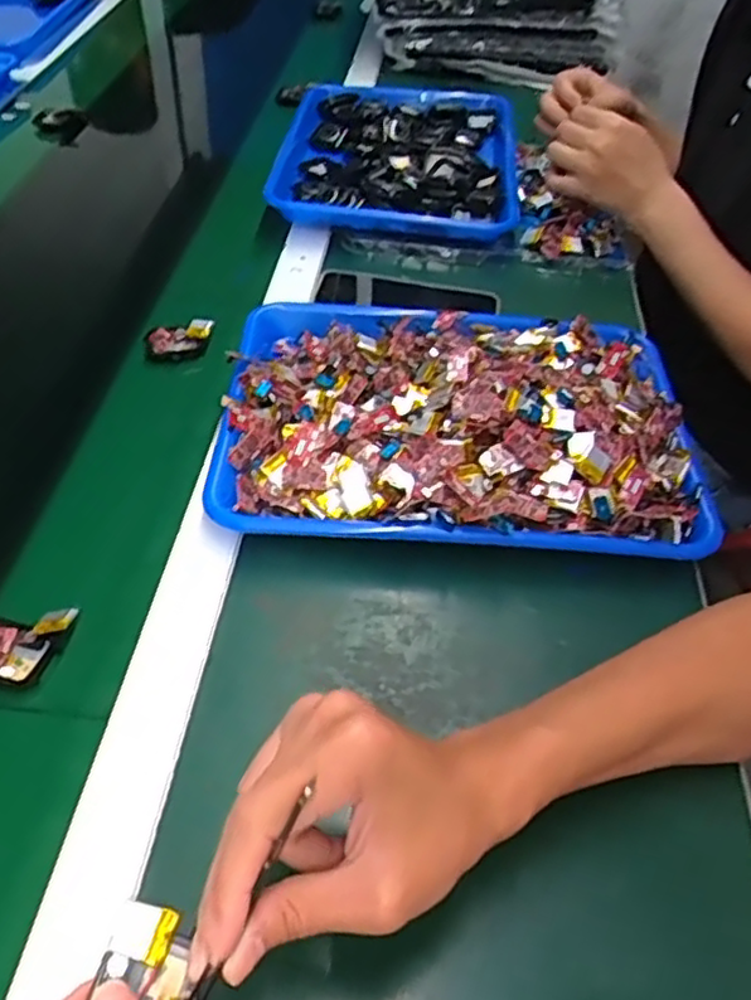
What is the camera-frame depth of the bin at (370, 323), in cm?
56.7
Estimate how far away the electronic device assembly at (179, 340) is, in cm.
65.1
